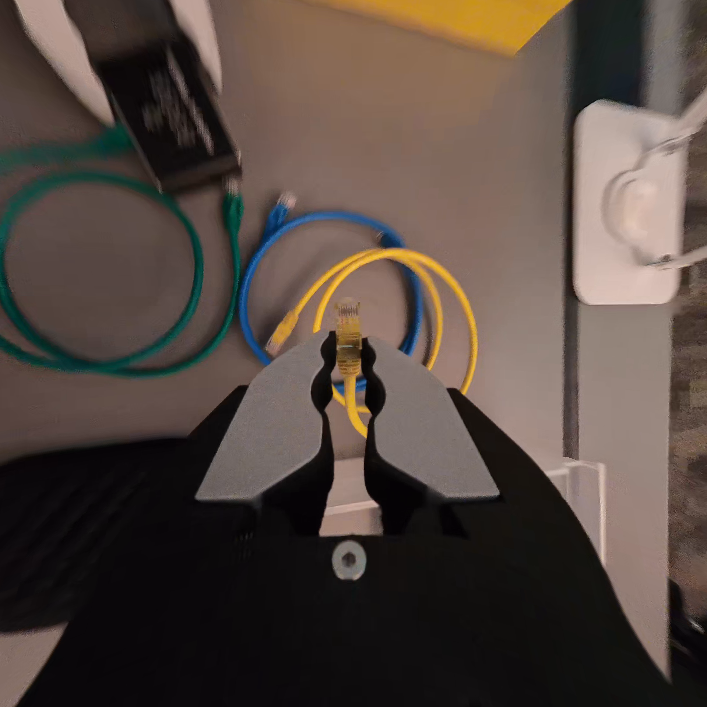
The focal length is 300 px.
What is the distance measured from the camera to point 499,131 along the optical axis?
12.29 inches

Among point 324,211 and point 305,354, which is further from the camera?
point 324,211

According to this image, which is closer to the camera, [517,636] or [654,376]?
[517,636]

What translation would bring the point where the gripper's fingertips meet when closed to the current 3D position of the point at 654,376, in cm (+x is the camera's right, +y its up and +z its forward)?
(39.4, -3.7, 24.2)

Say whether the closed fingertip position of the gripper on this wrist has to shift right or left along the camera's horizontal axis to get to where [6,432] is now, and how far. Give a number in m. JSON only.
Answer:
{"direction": "left", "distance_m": 0.257}

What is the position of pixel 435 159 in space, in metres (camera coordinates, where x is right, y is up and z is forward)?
(0.081, 0.194, 0.296)

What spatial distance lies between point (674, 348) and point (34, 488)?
213.7cm

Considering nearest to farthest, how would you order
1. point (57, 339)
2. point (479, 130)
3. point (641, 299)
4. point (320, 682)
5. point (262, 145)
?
point (320, 682) < point (57, 339) < point (262, 145) < point (479, 130) < point (641, 299)

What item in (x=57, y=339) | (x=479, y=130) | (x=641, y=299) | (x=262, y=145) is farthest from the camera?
(x=641, y=299)

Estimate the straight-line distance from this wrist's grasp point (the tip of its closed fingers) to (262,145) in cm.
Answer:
21.9

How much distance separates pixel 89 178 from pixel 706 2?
263.9 centimetres

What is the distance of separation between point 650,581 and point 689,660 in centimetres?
203.3

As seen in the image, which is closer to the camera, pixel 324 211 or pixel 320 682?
pixel 320 682

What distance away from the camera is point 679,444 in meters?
1.444

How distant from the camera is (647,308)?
38.0cm

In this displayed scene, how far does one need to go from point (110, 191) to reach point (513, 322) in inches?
15.41

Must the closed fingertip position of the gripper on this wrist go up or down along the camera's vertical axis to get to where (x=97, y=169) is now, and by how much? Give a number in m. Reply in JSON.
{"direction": "up", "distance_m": 0.135}

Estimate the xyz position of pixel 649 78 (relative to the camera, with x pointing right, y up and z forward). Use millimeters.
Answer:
(357, 333, 359)

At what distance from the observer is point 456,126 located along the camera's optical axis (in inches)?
11.80

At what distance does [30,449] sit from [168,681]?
291mm

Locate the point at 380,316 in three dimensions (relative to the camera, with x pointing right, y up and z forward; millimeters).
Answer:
(26, 37, 292)

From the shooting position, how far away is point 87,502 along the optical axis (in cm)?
22.0

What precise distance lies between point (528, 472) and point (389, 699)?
51 millimetres

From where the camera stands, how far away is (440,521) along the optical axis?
6.3 centimetres

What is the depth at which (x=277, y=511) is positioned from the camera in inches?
2.38

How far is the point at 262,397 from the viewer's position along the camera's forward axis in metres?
0.092

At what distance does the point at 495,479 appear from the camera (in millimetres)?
68
